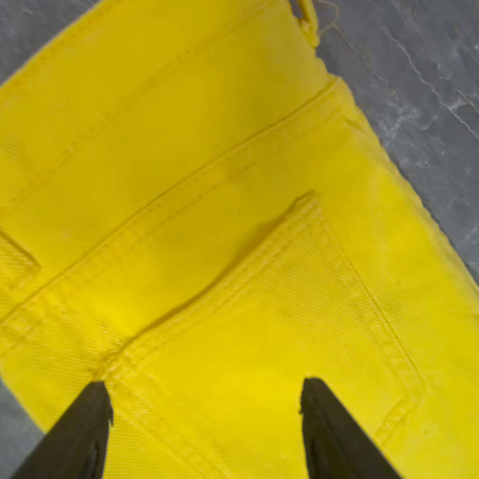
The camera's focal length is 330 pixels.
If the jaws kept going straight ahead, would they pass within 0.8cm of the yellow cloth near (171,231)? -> no
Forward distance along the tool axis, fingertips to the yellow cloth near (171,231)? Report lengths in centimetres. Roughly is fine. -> approximately 7cm
